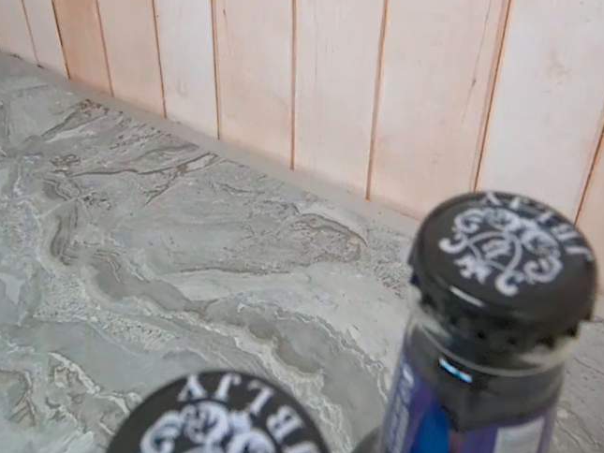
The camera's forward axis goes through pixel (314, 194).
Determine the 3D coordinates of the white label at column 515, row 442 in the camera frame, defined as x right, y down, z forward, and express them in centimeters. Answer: (3.7, 3.9, 10.3)
